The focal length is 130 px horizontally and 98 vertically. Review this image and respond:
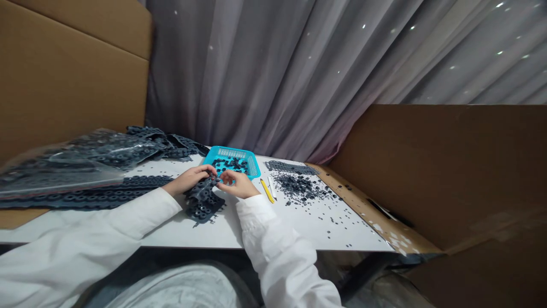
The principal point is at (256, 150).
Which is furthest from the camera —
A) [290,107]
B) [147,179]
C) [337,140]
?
[337,140]

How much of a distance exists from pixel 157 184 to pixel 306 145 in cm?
76.6

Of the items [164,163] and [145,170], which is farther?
[164,163]

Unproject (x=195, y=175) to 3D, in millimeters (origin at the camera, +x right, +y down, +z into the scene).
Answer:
(-144, 77, 313)

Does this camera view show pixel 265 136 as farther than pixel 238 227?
Yes

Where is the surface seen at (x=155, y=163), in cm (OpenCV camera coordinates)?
(-36.8, 6.0, 48.3)

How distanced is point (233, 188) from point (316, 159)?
28.47 inches

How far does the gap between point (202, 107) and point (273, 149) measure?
486 millimetres

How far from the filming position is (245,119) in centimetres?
68.8

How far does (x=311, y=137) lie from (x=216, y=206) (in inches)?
27.05

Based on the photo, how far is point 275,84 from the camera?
58.8 cm

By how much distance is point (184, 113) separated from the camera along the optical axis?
64.7 centimetres

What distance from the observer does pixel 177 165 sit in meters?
0.51

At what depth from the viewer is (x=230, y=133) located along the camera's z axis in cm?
75.1

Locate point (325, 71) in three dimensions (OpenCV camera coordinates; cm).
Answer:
(31.0, -48.2, 60.9)

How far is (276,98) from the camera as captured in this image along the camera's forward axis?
63.0cm

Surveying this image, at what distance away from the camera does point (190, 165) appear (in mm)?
535

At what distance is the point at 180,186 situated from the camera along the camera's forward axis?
0.29 meters

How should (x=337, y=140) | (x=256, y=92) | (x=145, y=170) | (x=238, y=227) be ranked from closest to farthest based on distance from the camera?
(x=238, y=227)
(x=145, y=170)
(x=256, y=92)
(x=337, y=140)

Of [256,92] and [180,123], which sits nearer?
[256,92]

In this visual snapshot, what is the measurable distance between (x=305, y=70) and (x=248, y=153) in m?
0.56

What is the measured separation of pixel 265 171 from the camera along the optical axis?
0.63 metres

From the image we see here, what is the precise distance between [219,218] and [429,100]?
3.843 feet
